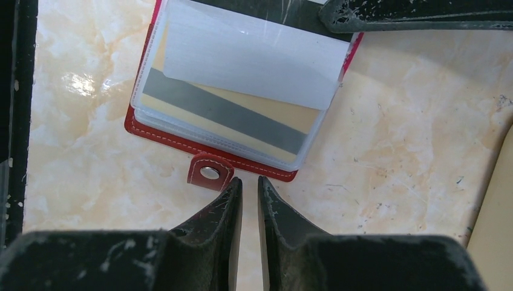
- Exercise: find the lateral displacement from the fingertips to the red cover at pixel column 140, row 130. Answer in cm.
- 6.1cm to the left
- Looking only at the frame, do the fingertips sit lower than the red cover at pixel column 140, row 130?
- yes
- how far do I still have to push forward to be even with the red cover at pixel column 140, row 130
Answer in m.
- 0.021m
